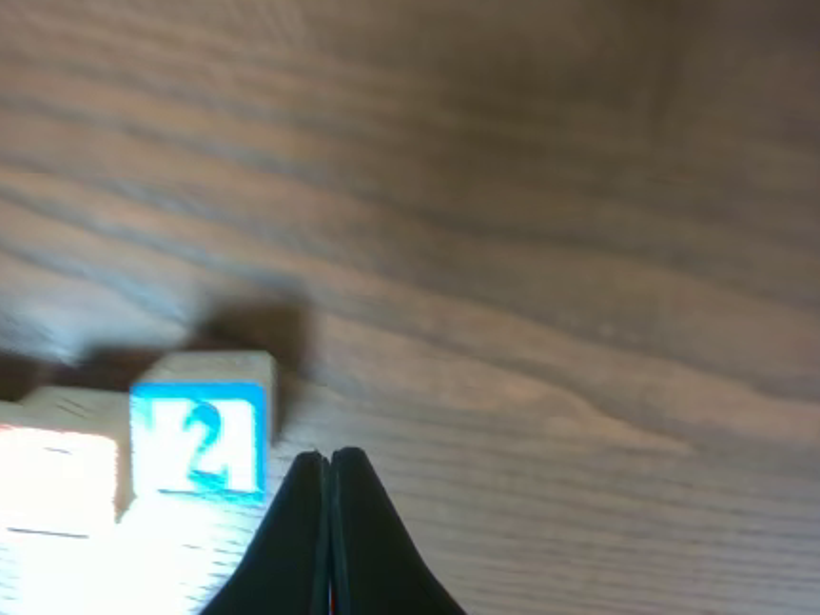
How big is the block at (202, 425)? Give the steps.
Physical size ≈ 3.5 cm
Endpoints: (202, 353), (202, 497)
Size in the image = 497 - 353 = 144 px
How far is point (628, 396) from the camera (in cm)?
17.2
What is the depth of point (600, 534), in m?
0.18
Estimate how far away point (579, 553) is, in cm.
17.7
